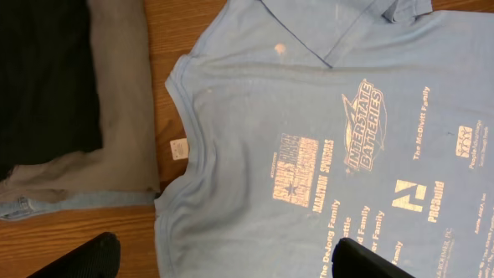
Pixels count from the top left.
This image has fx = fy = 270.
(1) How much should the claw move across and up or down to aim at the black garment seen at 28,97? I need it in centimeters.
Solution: Left by 19.7 cm, then up by 0.3 cm.
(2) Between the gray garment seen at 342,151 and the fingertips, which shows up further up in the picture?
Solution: The gray garment seen at 342,151.
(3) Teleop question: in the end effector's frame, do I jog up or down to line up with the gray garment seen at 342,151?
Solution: Down.
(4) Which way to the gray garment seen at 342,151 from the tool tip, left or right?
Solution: Right.
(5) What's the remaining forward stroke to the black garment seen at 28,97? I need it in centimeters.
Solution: 19.1 cm.
